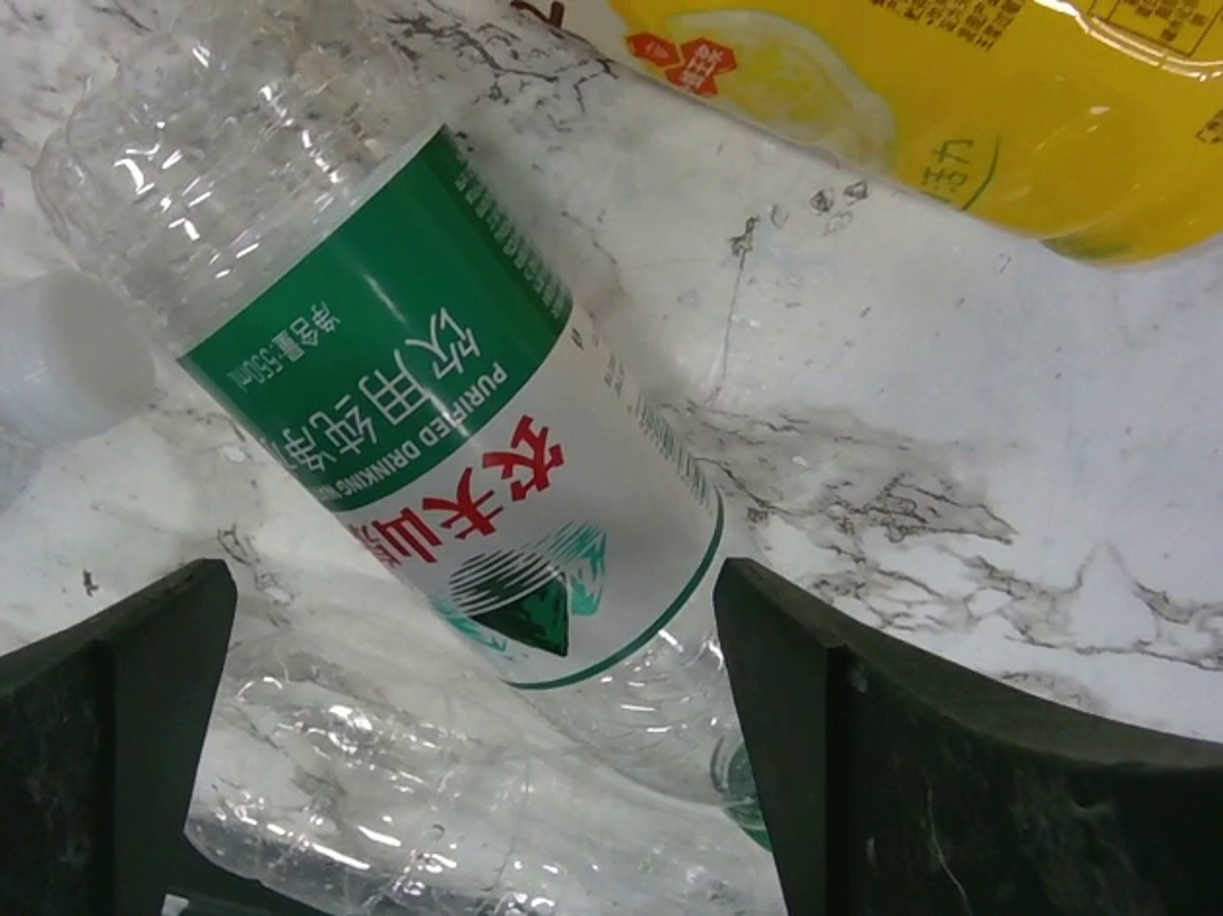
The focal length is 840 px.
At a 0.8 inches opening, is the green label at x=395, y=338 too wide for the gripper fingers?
yes

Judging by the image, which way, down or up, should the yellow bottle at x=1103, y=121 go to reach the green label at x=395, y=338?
down

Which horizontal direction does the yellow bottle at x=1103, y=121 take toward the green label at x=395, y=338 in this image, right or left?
left

